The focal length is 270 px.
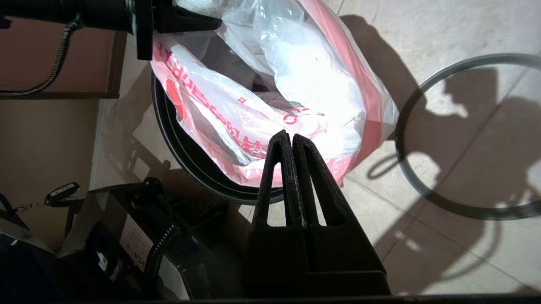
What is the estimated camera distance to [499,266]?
1.448 feet

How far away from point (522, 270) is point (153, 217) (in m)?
0.643

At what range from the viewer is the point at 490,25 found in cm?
39.6

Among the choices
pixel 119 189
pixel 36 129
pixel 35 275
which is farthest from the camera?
pixel 36 129

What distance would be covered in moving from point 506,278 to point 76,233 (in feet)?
2.956

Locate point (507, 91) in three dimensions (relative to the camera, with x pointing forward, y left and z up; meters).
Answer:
(0.399, -0.351, 0.091)

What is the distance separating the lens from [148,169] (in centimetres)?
87.1

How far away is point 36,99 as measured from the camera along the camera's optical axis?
2.585ft

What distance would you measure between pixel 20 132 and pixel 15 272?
1.897 ft

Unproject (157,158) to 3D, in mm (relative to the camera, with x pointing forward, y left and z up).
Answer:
(845, 351, -20)

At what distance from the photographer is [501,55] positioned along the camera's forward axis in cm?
39.6

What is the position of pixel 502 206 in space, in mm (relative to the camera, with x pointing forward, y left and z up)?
(426, -367, -85)

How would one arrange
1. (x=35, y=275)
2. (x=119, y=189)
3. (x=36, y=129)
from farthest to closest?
(x=36, y=129) > (x=119, y=189) > (x=35, y=275)

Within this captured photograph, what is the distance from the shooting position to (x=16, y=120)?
2.563ft

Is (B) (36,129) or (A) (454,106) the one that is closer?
(A) (454,106)

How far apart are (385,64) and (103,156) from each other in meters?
0.970

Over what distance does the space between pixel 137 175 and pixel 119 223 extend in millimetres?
377

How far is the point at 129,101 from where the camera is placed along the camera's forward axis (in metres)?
0.875

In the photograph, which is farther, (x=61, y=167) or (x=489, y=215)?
(x=61, y=167)

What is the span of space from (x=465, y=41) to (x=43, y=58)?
0.954m

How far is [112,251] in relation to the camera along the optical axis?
58.7cm

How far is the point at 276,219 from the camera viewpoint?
0.653m

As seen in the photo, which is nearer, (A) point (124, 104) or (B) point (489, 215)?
(B) point (489, 215)
